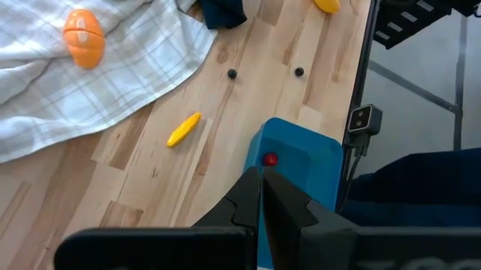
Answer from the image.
To grasp the white cloth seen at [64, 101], the jaws have to slide left.
For the fingertips to be even with the white cloth, the arm must advance 214mm.
